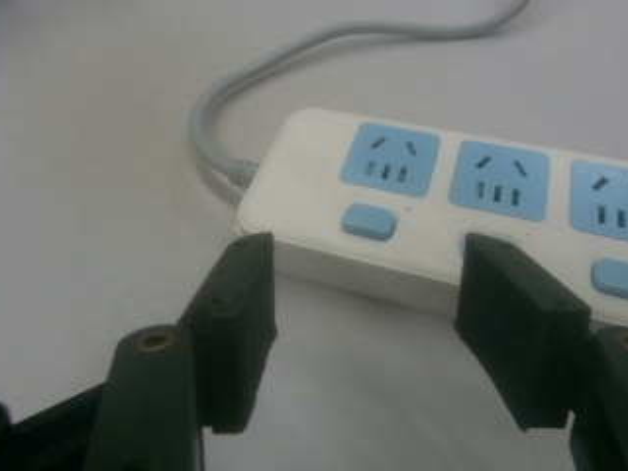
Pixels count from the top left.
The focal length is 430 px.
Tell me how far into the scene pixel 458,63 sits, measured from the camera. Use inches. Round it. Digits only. 9
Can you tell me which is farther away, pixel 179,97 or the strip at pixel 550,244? pixel 179,97
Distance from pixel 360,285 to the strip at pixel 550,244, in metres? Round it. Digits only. 0.07
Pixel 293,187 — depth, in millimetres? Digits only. 165
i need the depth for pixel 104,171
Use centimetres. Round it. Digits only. 22
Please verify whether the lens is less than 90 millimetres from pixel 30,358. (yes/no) No.
